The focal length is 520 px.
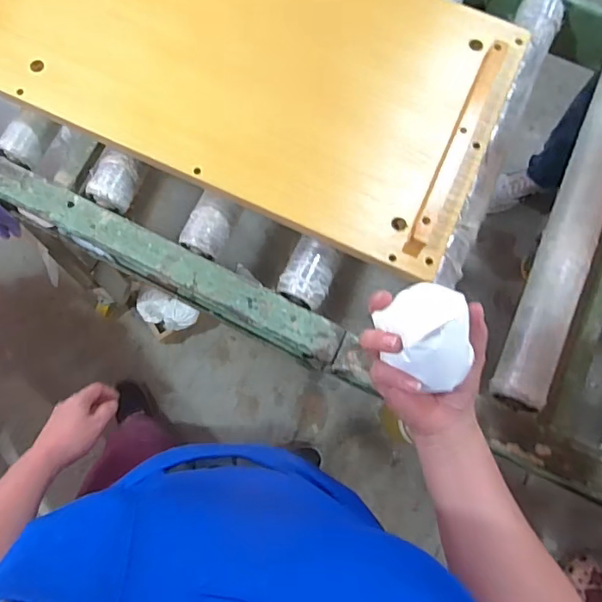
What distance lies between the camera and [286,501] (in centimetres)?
33.8

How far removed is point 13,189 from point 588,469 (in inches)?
31.74

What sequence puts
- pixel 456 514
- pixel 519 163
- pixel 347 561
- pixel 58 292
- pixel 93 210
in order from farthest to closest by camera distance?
pixel 519 163 → pixel 58 292 → pixel 93 210 → pixel 456 514 → pixel 347 561

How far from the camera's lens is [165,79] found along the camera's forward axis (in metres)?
0.687

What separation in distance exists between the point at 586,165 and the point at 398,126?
0.278 meters

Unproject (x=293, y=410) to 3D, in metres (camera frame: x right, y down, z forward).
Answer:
(-0.031, 0.272, 1.339)

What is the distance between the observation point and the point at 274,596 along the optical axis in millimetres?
248

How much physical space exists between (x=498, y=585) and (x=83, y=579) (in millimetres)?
332

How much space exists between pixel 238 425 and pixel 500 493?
0.955 meters

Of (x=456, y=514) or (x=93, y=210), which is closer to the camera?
(x=456, y=514)

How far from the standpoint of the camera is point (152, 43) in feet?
2.278

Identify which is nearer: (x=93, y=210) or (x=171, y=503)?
(x=171, y=503)

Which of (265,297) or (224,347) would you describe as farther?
(224,347)

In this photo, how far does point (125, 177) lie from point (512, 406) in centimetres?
58.4

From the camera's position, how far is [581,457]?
0.682 metres

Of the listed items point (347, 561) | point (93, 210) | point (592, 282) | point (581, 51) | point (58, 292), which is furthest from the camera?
point (58, 292)

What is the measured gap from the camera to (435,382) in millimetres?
435

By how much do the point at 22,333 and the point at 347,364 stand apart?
97.8 cm

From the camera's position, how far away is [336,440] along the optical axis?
1354 millimetres

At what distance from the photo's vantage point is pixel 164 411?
1.344 meters

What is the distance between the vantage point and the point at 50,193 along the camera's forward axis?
658 mm

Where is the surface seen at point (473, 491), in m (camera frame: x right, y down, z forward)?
(0.134, 0.152, 0.453)

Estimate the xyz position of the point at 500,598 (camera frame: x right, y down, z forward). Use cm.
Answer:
(14.4, 22.0, 42.7)
